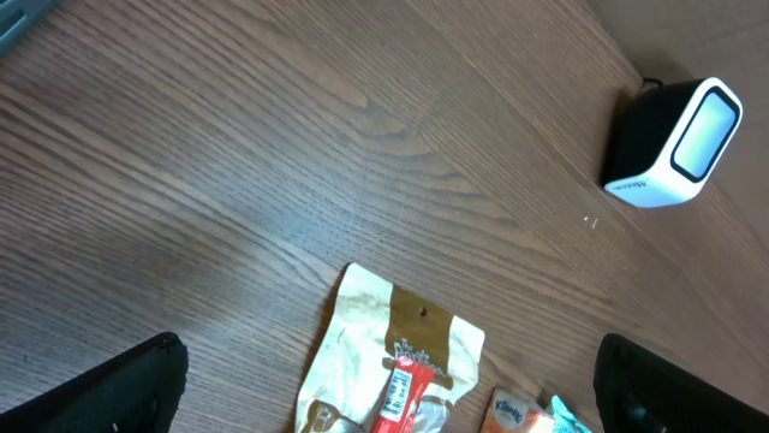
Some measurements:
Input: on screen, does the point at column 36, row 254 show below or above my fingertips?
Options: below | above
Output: above
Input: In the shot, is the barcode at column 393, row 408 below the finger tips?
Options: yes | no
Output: yes
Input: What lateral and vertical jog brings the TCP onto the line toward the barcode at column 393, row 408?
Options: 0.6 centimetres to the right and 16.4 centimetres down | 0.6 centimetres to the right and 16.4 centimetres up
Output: 0.6 centimetres to the right and 16.4 centimetres down
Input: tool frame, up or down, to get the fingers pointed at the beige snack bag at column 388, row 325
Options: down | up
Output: down
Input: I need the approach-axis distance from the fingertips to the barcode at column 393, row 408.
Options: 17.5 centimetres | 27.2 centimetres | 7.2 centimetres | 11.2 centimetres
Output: 11.2 centimetres
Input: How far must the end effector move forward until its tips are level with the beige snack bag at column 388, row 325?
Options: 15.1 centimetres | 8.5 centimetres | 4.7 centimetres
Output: 15.1 centimetres
